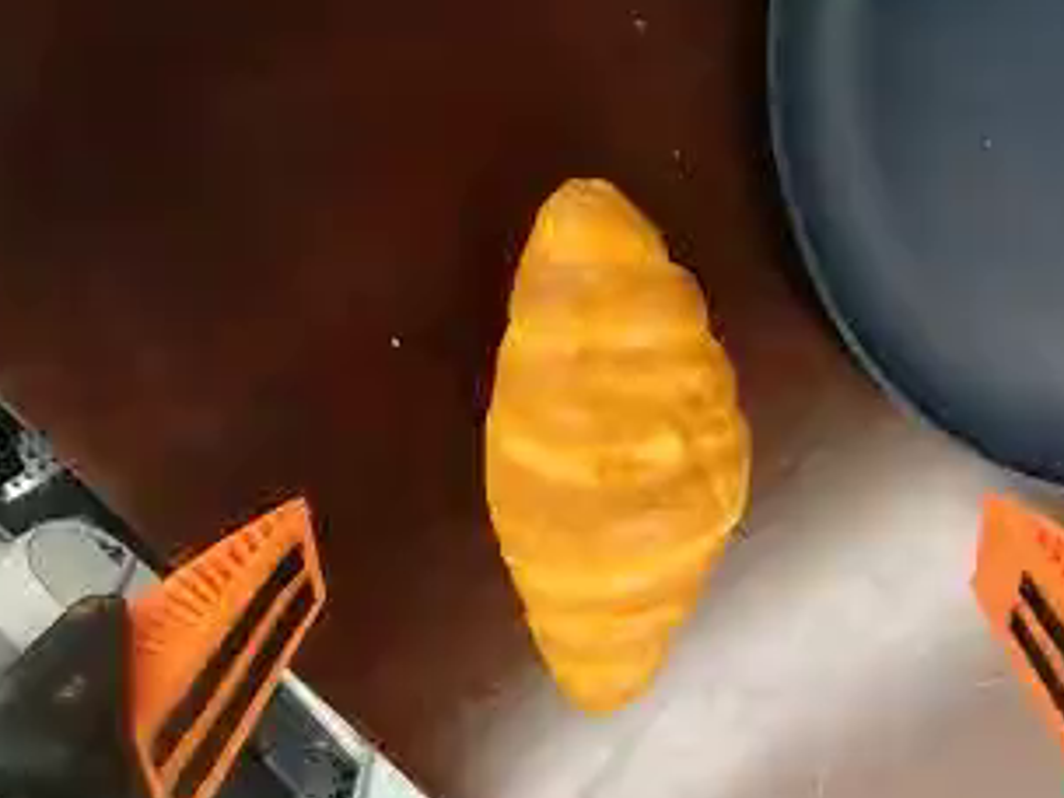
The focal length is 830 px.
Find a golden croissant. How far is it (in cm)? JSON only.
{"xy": [617, 425], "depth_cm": 19.8}
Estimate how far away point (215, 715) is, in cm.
13.9
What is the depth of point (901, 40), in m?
0.223
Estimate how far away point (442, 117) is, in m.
0.215
